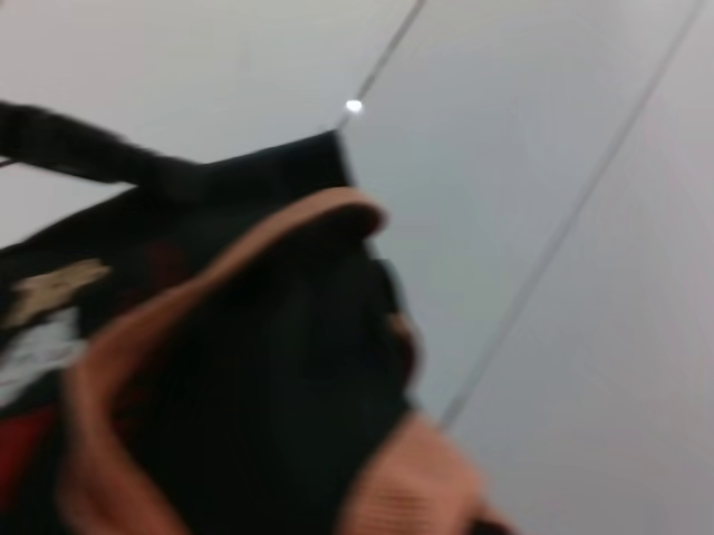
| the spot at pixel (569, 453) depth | 0.560 m. |
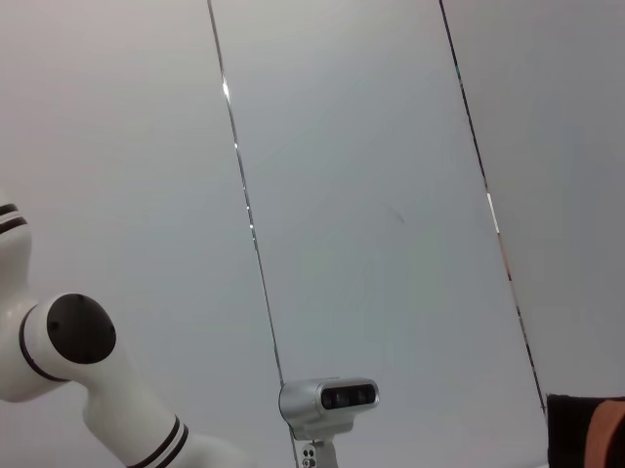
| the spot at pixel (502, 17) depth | 0.909 m. |
